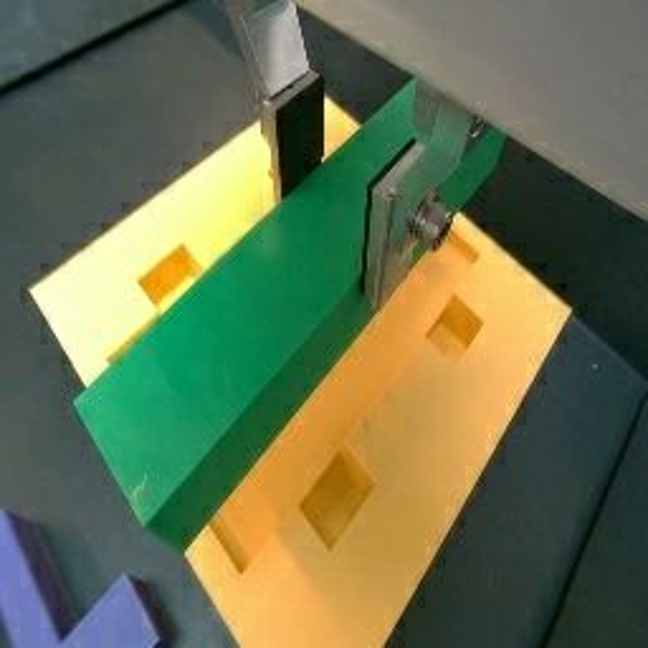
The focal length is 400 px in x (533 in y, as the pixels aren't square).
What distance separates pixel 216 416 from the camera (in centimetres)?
11.2

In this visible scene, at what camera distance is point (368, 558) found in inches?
7.06

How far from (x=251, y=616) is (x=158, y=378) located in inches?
3.87

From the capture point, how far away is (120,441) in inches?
4.26

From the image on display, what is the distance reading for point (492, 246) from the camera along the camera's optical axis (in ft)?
0.856

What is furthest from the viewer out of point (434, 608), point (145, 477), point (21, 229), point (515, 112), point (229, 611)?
point (21, 229)

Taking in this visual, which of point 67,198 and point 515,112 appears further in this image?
point 67,198

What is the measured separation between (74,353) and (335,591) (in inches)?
6.40

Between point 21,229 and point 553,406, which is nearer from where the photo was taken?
point 553,406

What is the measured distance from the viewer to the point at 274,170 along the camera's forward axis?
14.1 cm

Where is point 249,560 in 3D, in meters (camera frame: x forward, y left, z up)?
(0.185, 0.032, -0.084)

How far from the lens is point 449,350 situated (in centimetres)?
25.5

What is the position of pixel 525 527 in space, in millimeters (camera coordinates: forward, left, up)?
(243, -129, -95)

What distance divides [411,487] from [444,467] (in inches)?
0.77

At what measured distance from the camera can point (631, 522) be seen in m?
0.231

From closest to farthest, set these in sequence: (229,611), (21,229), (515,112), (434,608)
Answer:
(515,112)
(229,611)
(434,608)
(21,229)

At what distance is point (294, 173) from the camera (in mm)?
144

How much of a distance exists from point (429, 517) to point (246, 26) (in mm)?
170

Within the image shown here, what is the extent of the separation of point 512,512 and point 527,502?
12 mm

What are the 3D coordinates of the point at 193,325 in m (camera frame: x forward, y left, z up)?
(0.124, 0.039, 0.000)

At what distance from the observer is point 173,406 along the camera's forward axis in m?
0.113

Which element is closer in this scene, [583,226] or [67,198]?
[583,226]

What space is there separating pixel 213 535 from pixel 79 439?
0.124 metres
